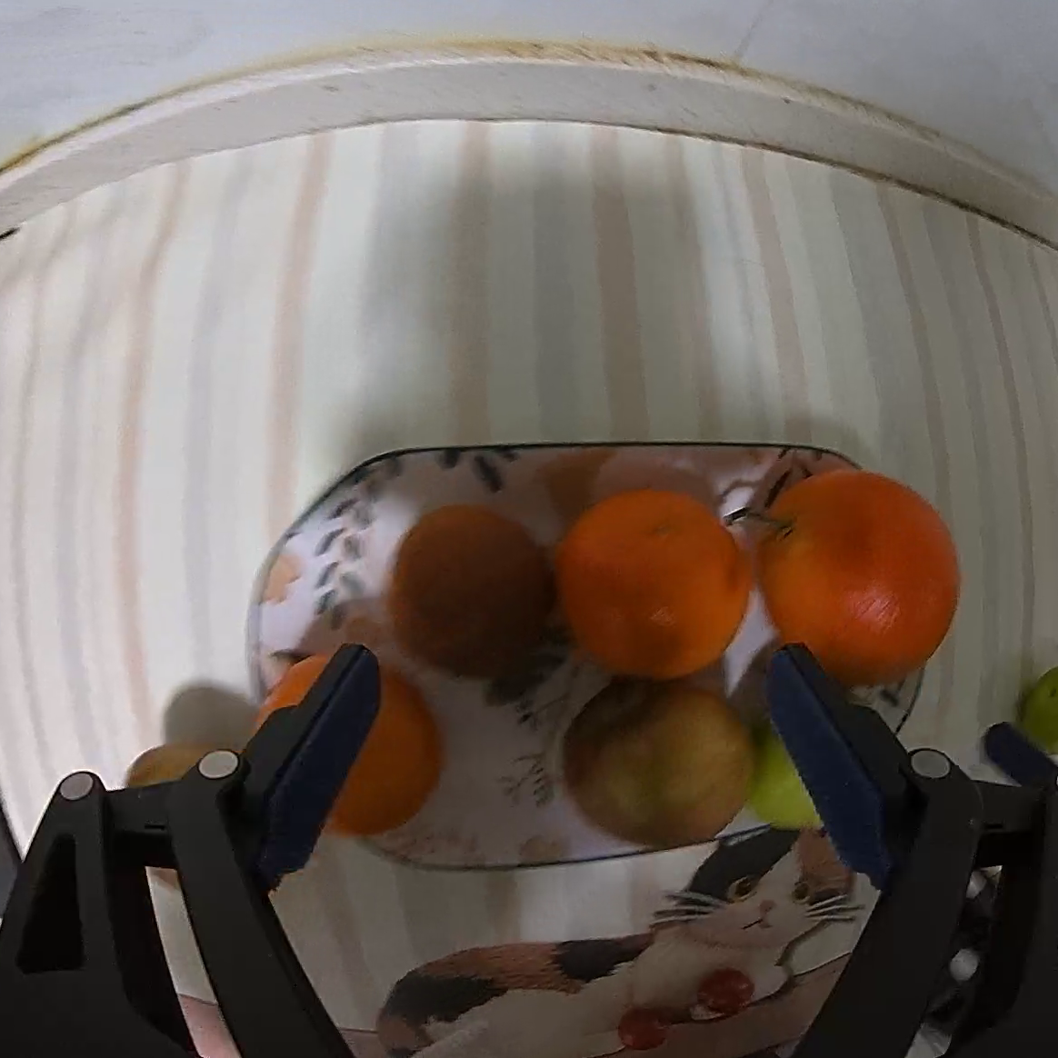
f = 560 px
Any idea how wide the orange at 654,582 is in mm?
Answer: ~57mm
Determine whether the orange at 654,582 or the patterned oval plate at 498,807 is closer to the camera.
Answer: the orange
